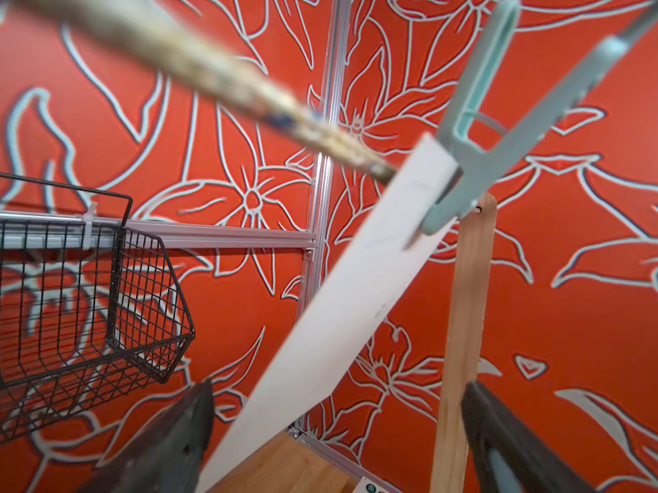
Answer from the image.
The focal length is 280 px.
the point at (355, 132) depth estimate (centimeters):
60.8
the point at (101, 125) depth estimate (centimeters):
31.4
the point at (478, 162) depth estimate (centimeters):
7.6
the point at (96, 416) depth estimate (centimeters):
35.8
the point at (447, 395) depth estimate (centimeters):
24.5
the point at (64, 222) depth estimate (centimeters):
27.5
